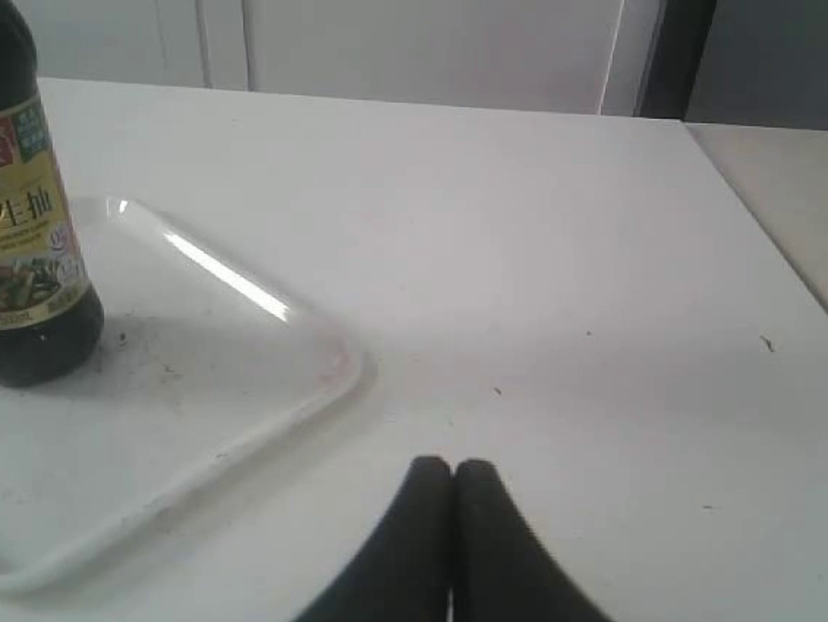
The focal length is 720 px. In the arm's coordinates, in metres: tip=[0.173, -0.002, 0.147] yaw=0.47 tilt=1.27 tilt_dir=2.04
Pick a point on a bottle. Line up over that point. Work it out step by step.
Bottle: pixel (30, 250)
Going straight down, the gripper lands: below the image
Offset right in the image ≈ -0.175 m
Offset up in the image ≈ 0.190 m
Image right, in the arm's axes = (cos(yaw), sin(yaw)) = (cos(0.47), sin(0.47)) = (0.892, 0.453)
Image up, in the arm's axes = (-sin(yaw), cos(yaw)) = (-0.453, 0.892)
Move = offset right × image right + offset up × image up = -0.175 × (0.892, 0.453) + 0.190 × (-0.453, 0.892) = (-0.242, 0.090) m
Goal = tip + move = (0.173, -0.002) + (-0.242, 0.090) = (-0.069, 0.088) m
Length of the move = √((-0.242)² + 0.090²) = 0.258 m
Lined up before the move (within 0.02 m)? 0.258 ≥ 0.02, so no
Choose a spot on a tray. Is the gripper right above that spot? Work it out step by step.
Tray: pixel (236, 432)
Going straight down, the gripper lands: below the image
Offset right in the image ≈ -0.092 m
Offset up in the image ≈ 0.160 m
Image right, in the arm's axes = (cos(yaw), sin(yaw)) = (cos(0.47), sin(0.47)) = (0.892, 0.453)
Image up, in the arm's axes = (-sin(yaw), cos(yaw)) = (-0.453, 0.892)
Move = offset right × image right + offset up × image up = -0.092 × (0.892, 0.453) + 0.160 × (-0.453, 0.892) = (-0.155, 0.101) m
Goal = tip + move = (0.173, -0.002) + (-0.155, 0.101) = (0.018, 0.099) m
Length of the move = √((-0.155)² + 0.101²) = 0.185 m
Lined up (within 0.02 m)? 0.185 ≥ 0.02, so no
